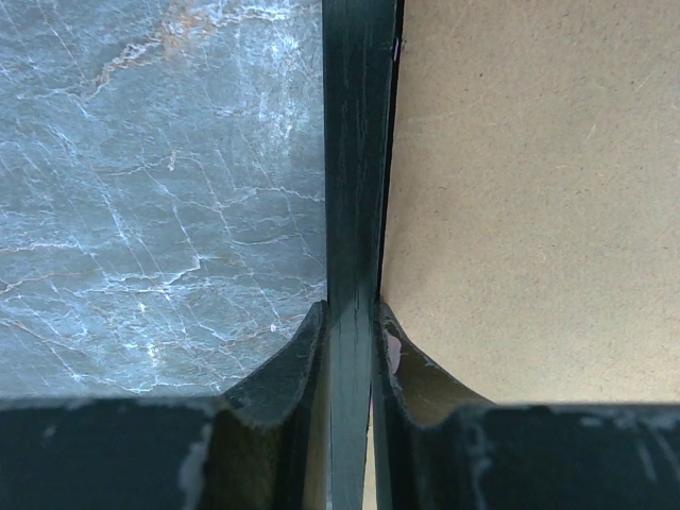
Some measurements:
The camera is separated from pixel (227,215) by 5.7 inches.
In camera coordinates, pixel (89,46) has a depth of 4.6 inches.
The camera's distance to pixel (344,69) comes out to 4.5 inches.
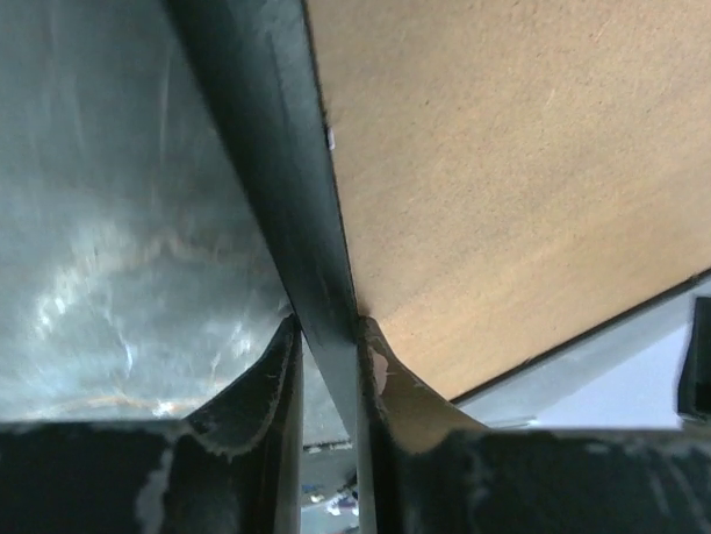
The camera is separated from pixel (546,370) by 13.0 inches.
In camera coordinates, pixel (207,382) has a depth of 6.2 inches.
The camera's distance to pixel (264,493) comes out to 2.6 inches.
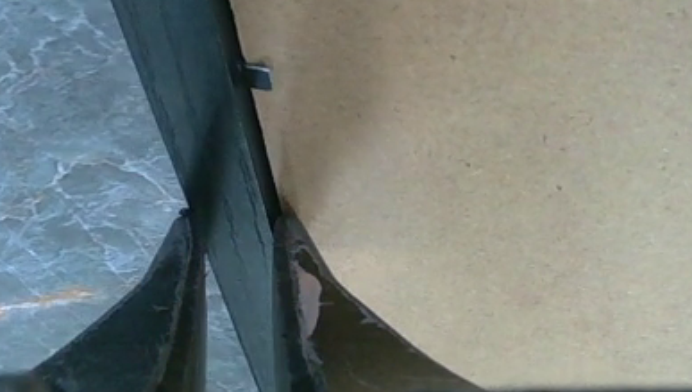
The camera is separated from pixel (549,281) by 6.8 inches.
In camera coordinates, pixel (240,364) has a depth of 8.5 inches.
The camera's distance to pixel (533,353) comes out to 7.7 inches.
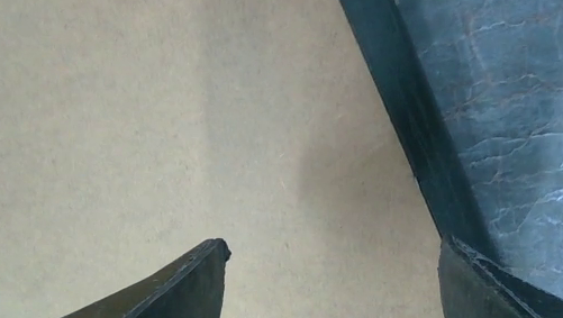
The camera is separated from pixel (400,296) by 7.7 inches.
In camera coordinates, pixel (479,288) has a depth of 4.0 inches.
The camera's distance to pixel (430,98) comes out to 6.7 inches.
